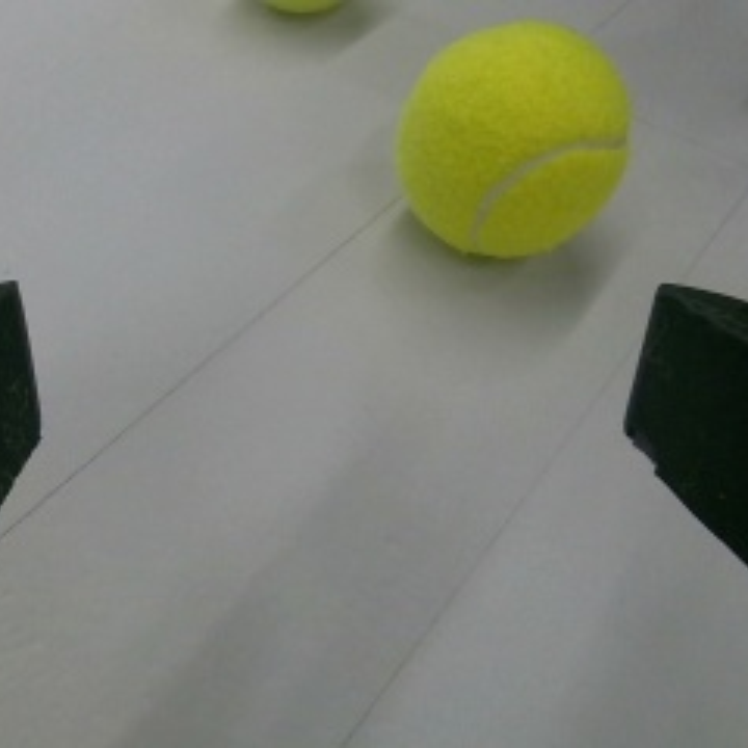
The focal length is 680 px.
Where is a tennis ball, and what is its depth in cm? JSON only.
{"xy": [512, 138], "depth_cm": 17.6}
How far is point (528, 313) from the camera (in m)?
0.208
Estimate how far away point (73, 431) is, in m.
0.181
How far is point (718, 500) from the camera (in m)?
0.080
